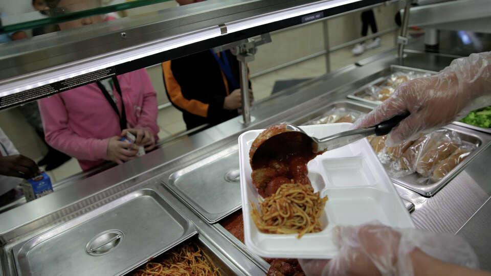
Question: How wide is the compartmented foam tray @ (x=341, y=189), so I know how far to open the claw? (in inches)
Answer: 9.3 inches.

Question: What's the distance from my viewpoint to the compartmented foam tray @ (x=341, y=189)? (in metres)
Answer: 0.744 metres.

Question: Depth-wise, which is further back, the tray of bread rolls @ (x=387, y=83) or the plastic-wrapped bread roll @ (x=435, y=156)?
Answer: The tray of bread rolls.

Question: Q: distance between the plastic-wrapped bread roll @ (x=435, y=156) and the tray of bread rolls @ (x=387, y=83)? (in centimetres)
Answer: 46.7 centimetres.

